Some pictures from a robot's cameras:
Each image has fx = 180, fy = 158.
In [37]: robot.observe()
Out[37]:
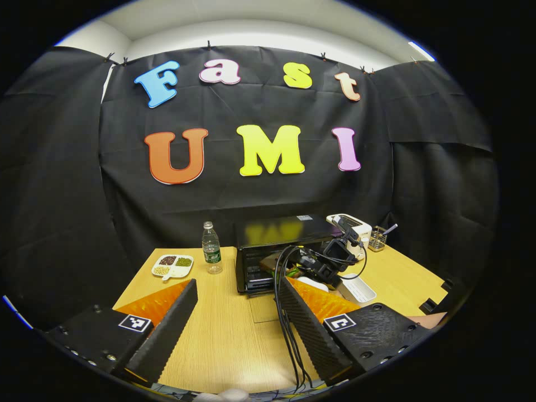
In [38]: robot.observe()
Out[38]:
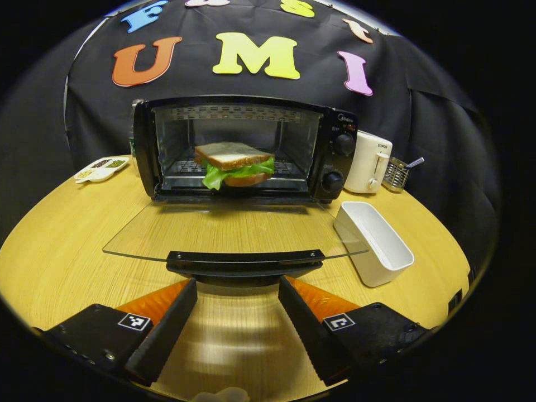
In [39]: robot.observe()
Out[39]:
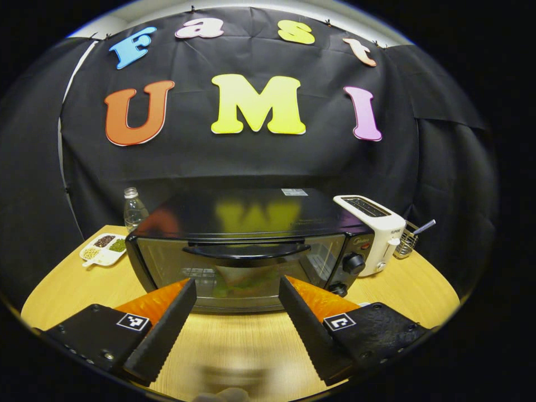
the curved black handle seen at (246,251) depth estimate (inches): 6.7
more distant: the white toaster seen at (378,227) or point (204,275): white toaster seen at (378,227)
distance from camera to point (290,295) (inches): 4.5
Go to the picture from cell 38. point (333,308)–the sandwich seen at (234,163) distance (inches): 8.9
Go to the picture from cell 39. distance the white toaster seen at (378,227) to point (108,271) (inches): 23.4
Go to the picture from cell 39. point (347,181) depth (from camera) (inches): 25.6
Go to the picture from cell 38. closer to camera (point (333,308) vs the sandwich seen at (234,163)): point (333,308)
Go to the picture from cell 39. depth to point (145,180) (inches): 19.8
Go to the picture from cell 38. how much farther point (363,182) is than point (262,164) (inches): 3.7
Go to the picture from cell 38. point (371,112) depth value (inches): 24.7
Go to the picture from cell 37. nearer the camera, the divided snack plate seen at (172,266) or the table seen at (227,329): table
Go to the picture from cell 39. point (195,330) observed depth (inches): 7.6
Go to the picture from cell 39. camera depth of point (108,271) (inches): 10.3
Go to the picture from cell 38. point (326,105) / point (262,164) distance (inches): 21.2
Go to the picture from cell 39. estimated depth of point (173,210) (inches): 9.8
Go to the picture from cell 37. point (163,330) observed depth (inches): 2.3
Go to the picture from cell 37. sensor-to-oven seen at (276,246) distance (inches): 17.2
